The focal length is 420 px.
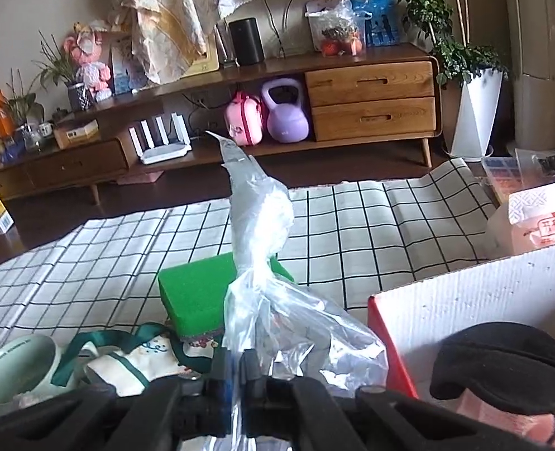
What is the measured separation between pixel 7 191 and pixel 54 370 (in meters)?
2.046

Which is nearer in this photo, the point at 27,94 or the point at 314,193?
the point at 314,193

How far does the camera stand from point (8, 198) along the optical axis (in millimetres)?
1900

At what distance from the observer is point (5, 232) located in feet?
6.204

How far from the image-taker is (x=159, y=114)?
1.783 m

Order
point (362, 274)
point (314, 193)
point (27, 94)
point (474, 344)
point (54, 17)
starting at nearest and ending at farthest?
point (474, 344) → point (362, 274) → point (314, 193) → point (54, 17) → point (27, 94)

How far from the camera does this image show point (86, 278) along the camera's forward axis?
514mm

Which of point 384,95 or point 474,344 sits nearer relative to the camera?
point 474,344

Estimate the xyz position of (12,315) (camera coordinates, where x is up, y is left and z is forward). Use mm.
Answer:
(-116, 354, 468)

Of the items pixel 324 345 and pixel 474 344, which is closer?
pixel 324 345

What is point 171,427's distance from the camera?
75mm

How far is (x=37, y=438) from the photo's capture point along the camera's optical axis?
0.060 meters

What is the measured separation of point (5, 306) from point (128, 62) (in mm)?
1593

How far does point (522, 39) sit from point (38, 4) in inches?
86.59

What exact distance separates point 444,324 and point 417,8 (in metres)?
1.557

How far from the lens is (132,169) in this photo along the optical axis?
5.827 feet

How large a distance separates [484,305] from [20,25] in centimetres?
233.9

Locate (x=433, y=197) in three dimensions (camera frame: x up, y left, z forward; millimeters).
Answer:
(40, -209, 532)

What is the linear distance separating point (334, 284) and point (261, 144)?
53.02 inches

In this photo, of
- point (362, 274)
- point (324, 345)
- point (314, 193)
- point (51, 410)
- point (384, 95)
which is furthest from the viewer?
point (384, 95)

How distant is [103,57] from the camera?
1.772 m

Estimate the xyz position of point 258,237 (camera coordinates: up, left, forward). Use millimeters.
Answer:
(-4, 7, 154)

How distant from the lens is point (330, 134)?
1.600 metres
